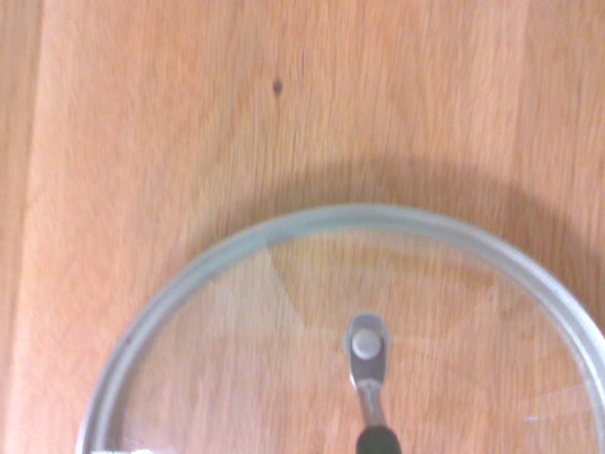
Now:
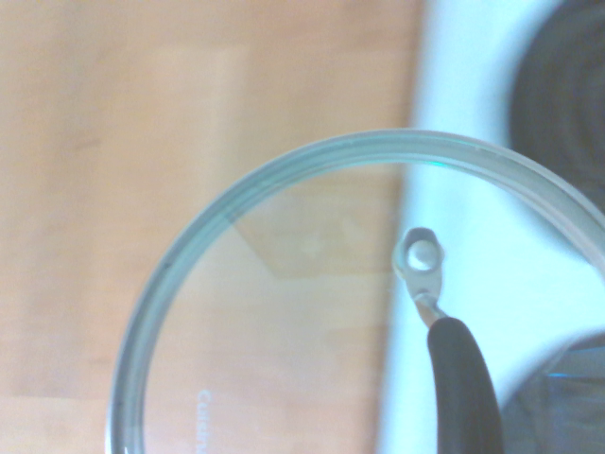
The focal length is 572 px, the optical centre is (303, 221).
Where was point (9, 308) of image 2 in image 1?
[164, 351]
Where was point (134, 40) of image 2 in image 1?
out of view
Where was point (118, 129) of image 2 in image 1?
[369, 41]
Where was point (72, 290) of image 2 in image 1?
[274, 327]
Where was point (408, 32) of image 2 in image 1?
out of view
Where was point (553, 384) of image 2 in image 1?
out of view
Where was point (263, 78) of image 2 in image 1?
out of view
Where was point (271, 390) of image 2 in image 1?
out of view
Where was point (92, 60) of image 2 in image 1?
out of view
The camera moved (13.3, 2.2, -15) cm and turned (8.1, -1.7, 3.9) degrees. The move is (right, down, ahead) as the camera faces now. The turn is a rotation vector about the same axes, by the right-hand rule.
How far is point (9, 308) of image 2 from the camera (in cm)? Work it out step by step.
Same point in image 1: (164, 351)
Lens distortion: small
Without the rotation = (164, 351) rotated by (-8.1, 1.7, -3.9) degrees = (188, 447)
Shift in x = 188 − 9 = 179 px
Pixels from centre = 188 − 303 = -115 px
Depth = (focal length × move right − pixels from centre × move ahead) ÷ shift = (572 × 13.3 − (-115) × (-15)) ÷ 179 = (7607.6 − 1725) ÷ 179 = 5882.6 ÷ 179 = 32.9 cm
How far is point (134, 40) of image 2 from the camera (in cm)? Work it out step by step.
Same point in image 1: out of view, so can't triangulate
Estimated depth ≈ 34.7 cm
